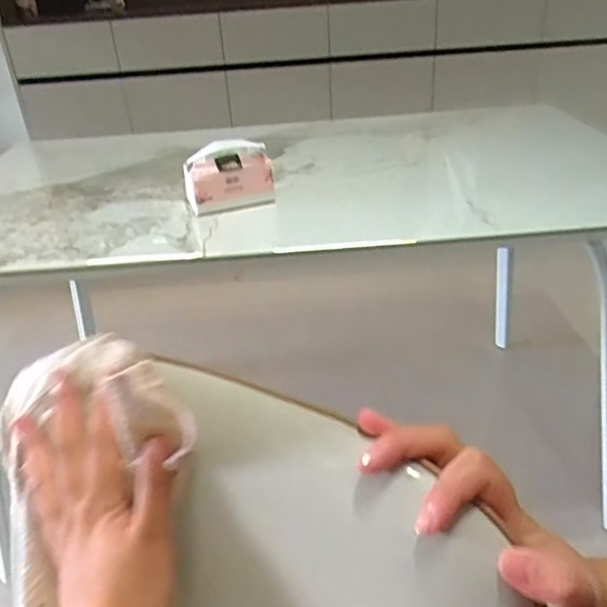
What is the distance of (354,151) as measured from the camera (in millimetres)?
1300

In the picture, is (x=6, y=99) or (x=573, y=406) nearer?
(x=573, y=406)

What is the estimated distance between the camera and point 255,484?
34.9 centimetres

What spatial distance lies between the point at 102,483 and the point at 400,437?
19.9 cm

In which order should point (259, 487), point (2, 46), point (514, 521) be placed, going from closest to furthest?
point (514, 521)
point (259, 487)
point (2, 46)

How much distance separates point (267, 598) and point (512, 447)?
1.440 m

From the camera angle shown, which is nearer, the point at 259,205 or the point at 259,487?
the point at 259,487

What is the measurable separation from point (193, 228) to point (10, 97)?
1691 mm

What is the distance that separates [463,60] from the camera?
8.549 ft

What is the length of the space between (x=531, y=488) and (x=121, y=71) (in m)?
2.127

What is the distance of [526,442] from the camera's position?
163.0 cm

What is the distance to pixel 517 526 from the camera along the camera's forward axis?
11.72 inches

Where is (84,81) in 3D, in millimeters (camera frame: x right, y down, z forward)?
(-907, -917, 2409)

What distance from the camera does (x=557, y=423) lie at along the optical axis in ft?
5.410

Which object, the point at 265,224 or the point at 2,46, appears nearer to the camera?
the point at 265,224

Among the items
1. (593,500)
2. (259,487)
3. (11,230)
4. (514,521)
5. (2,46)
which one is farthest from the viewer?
(2,46)

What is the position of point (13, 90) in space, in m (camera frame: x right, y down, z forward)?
(-1.109, -0.814, 2.230)

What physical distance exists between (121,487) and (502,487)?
236mm

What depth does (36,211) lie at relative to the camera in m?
1.070

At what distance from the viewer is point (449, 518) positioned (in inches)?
11.27

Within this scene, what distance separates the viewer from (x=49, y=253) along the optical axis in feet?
3.000

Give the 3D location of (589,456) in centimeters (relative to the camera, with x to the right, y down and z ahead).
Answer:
(78.5, 42.0, 160.1)

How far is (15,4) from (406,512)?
2.639m
